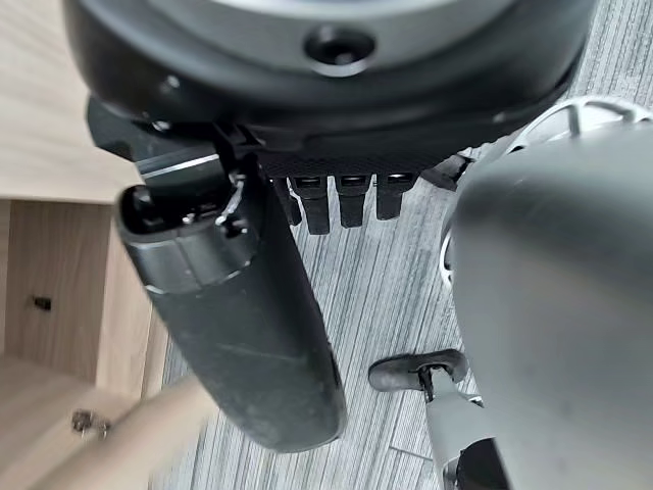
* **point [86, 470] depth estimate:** 0.391 m
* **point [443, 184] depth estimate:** 0.529 m
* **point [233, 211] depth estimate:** 0.053 m
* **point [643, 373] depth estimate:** 0.080 m
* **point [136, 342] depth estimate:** 0.557 m
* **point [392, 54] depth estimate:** 0.042 m
